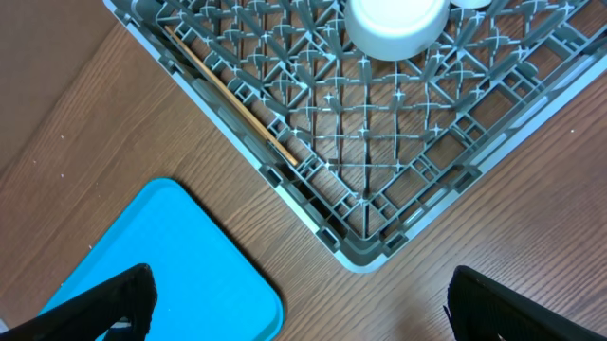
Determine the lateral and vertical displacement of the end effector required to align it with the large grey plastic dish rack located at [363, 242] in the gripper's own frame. 0.078 metres right and 0.175 metres down
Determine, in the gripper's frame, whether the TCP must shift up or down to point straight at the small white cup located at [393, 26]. up
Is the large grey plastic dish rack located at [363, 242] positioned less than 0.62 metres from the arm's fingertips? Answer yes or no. yes
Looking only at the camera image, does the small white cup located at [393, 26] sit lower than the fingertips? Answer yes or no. no
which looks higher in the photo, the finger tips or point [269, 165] point [269, 165]
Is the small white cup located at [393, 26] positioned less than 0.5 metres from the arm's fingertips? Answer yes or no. yes
